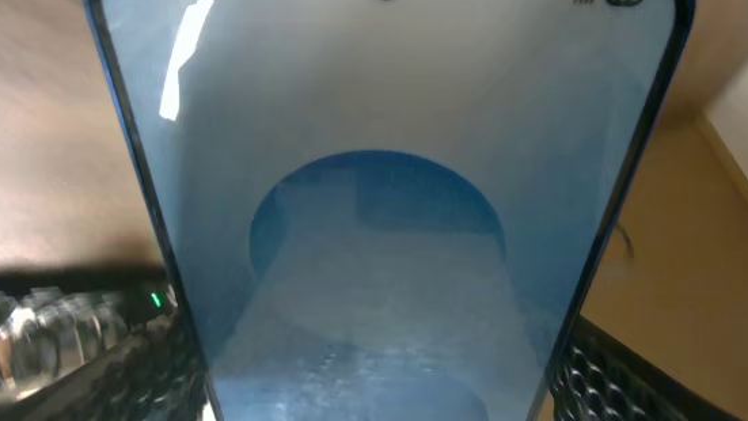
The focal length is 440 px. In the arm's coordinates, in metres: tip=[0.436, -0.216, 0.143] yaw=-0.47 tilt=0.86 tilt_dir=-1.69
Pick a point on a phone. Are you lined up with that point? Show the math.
Phone: pixel (388, 93)
Spot straight below the gripper: (380, 333)
Error right in the picture ≈ 0.013 m
Error up in the picture ≈ 0.048 m
Picture right, in the arm's axes = (cos(yaw), sin(yaw)) = (cos(-0.47), sin(-0.47)) = (0.892, -0.453)
Picture up, in the arm's axes = (-sin(yaw), cos(yaw)) = (0.453, 0.892)
Move = error right * picture right + error up * picture up = 0.013 * (0.892, -0.453) + 0.048 * (0.453, 0.892) = (0.033, 0.037) m
Goal = tip + move = (0.436, -0.216) + (0.033, 0.037) = (0.469, -0.179) m
Distance to move = sqrt(0.033^2 + 0.037^2) = 0.050 m
Lined up (within 0.02 m)? 0.050 >= 0.02, so no
